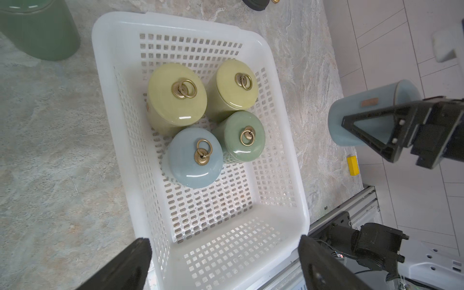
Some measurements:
### Please report the distance between the fingertips and the pale blue tea canister. Roughly is fine. Tell me briefly.
The pale blue tea canister is 273 mm away.

